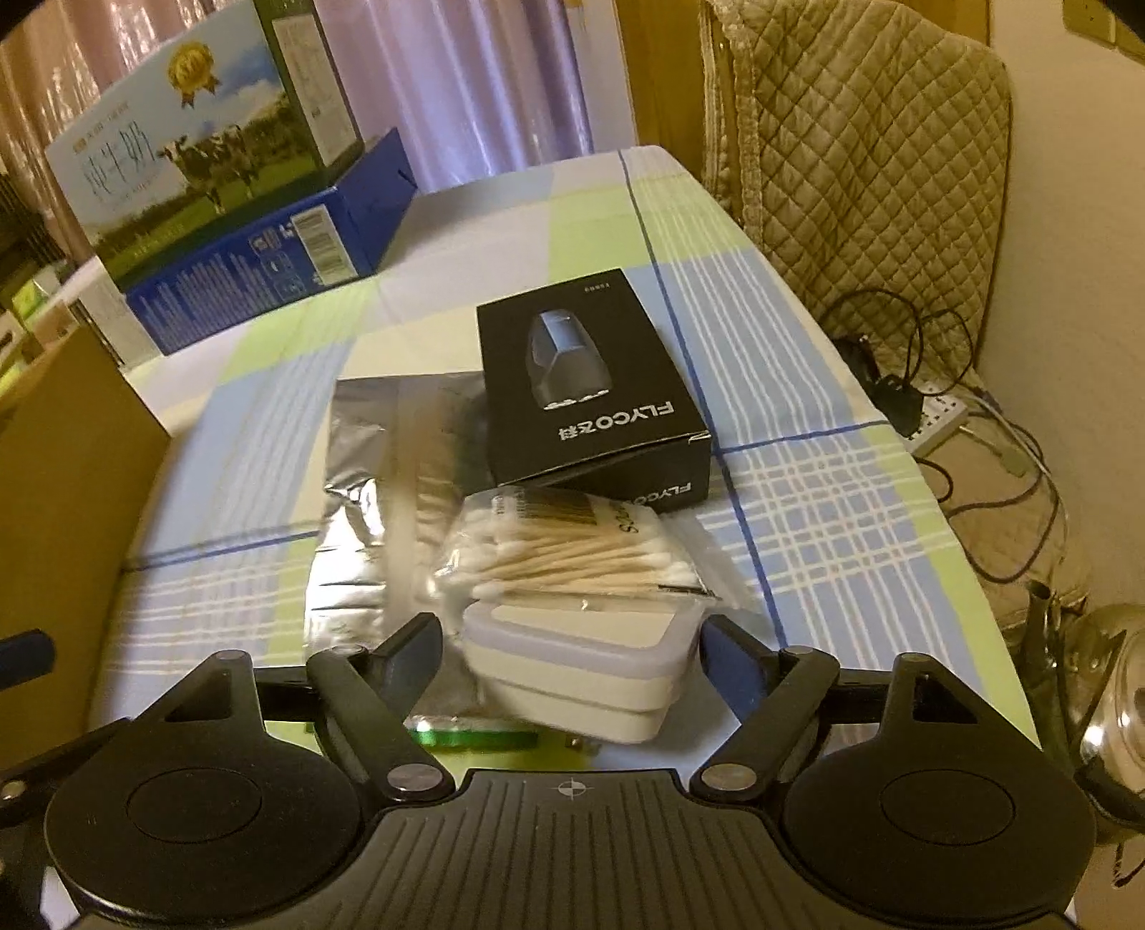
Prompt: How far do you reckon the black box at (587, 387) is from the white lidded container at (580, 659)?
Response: roughly 12.6 cm

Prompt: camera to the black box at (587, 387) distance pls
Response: roughly 21.4 cm

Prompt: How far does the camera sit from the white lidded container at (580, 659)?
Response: roughly 11.7 cm

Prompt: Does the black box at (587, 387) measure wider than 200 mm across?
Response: no

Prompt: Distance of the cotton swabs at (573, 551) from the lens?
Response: roughly 15.1 cm

